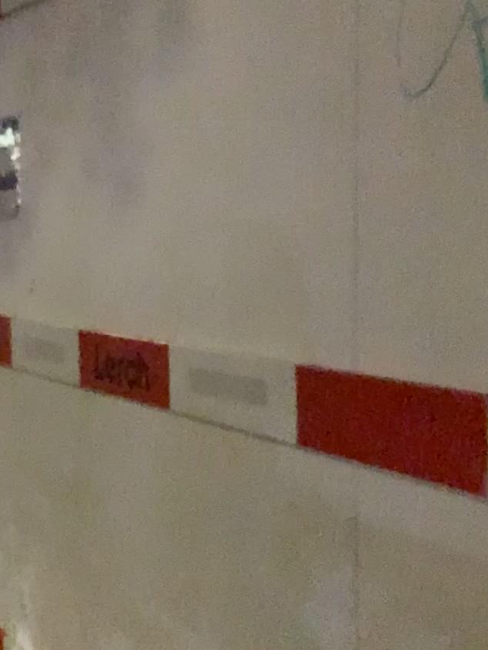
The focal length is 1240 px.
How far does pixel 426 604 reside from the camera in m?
1.98

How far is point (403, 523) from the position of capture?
2.03m

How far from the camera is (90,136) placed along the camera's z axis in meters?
3.08

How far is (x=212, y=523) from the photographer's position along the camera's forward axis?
261 centimetres

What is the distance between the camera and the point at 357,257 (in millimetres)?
2111

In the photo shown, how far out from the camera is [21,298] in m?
3.54

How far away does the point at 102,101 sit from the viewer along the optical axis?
301cm

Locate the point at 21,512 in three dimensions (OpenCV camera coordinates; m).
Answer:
(-0.66, 0.56, 3.66)

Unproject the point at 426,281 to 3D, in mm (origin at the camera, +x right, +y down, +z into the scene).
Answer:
(283, -69, 1955)

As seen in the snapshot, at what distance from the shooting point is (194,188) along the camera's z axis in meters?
2.60

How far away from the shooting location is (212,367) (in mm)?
2565
